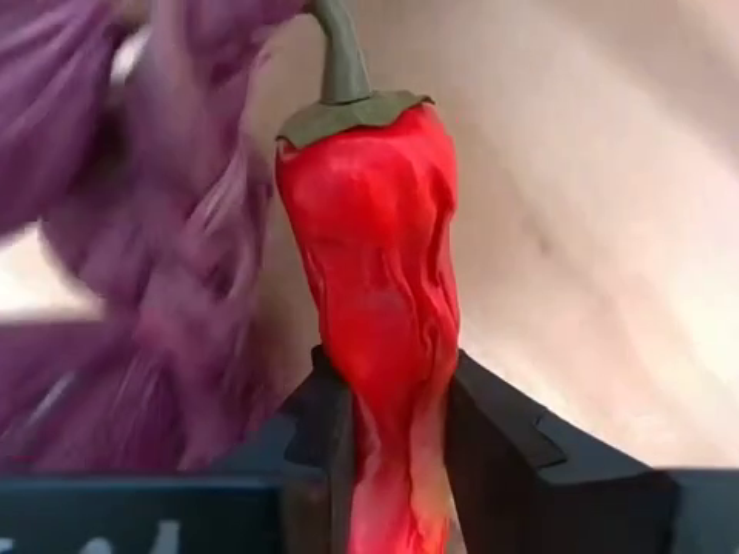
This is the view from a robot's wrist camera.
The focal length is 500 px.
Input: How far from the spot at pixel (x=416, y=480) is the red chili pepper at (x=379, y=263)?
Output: around 1.7 inches
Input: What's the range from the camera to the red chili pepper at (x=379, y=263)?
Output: around 3.4 inches
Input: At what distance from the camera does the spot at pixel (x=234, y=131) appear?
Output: around 4.9 inches
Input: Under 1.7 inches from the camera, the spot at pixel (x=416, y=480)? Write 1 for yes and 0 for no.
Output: 0
